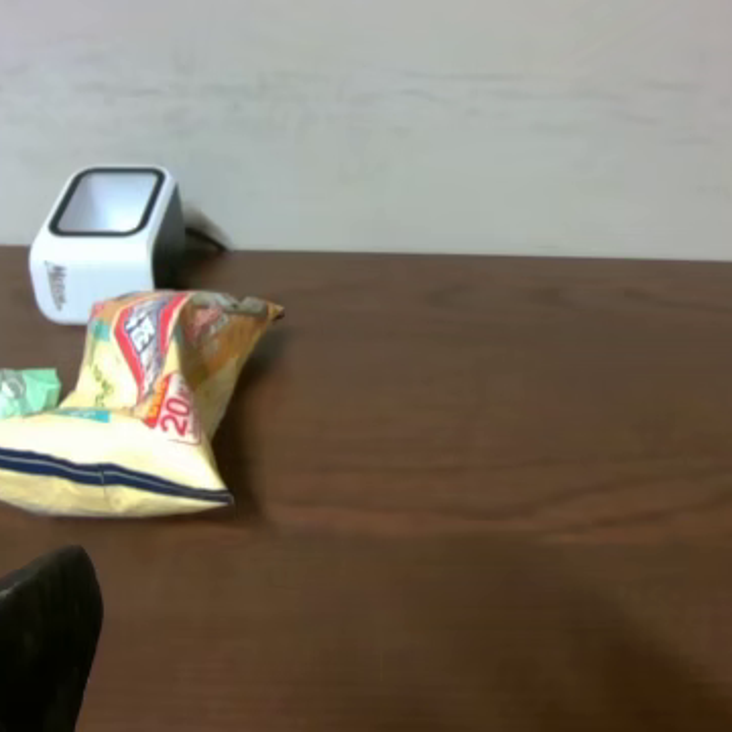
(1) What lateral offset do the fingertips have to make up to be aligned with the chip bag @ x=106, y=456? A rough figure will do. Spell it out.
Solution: left by fourteen centimetres
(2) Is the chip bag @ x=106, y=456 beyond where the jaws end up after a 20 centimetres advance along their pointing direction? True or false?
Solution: false
